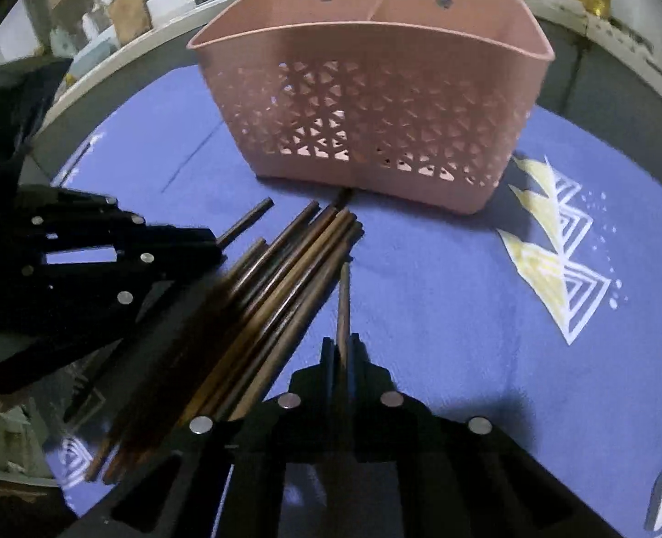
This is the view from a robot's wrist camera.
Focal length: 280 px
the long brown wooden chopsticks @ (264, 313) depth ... 134 millimeters
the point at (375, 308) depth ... 134 millimeters
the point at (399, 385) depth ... 116 millimeters
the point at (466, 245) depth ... 141 millimeters
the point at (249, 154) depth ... 164 millimeters
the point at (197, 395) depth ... 118 millimeters
